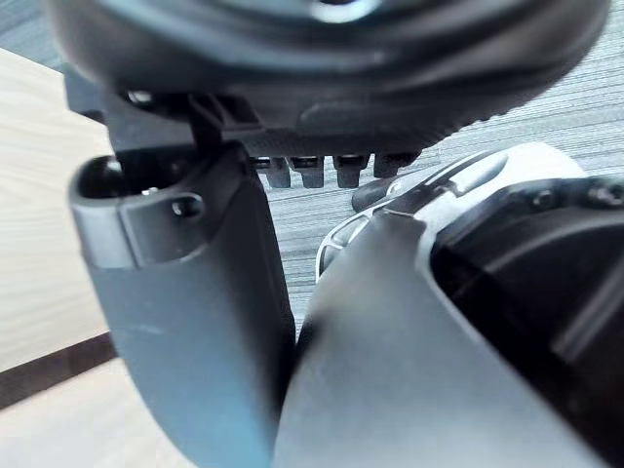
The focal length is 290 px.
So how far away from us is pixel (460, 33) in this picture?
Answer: I'd say 1.6 inches.
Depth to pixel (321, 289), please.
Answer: About 3.3 inches from the camera.
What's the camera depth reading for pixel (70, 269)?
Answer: Estimated at 17.6 inches.
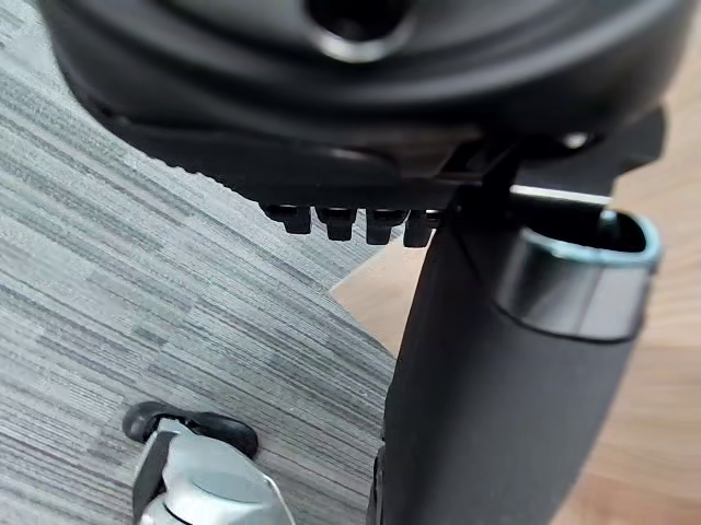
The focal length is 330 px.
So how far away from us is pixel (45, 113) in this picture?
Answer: I'd say 19.8 inches.
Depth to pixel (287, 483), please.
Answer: About 21.4 inches from the camera.
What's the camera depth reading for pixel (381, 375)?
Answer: Estimated at 25.1 inches.
